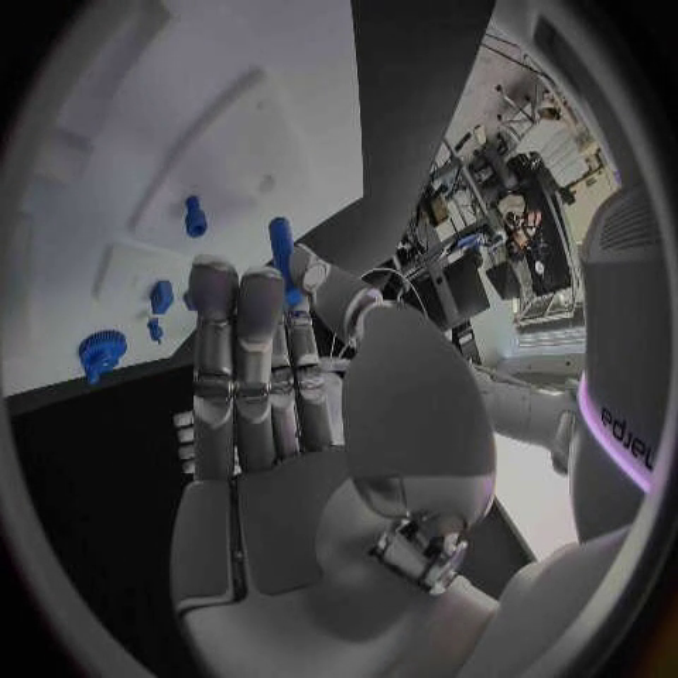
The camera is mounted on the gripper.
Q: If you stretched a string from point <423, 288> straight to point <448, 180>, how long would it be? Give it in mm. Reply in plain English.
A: roughly 585 millimeters
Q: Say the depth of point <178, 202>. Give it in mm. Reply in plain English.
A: I'd estimate 84 millimeters.
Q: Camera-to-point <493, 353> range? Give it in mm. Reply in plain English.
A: I'd say 2715 millimeters.
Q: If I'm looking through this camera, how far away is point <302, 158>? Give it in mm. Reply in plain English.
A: It's about 118 millimeters away.
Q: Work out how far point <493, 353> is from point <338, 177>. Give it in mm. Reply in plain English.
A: About 3865 millimeters.
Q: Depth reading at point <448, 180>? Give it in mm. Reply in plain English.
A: The depth is 879 millimeters.
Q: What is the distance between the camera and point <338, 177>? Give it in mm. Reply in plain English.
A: Approximately 158 millimeters.
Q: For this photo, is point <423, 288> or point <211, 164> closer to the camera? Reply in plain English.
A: Closer: point <211, 164>
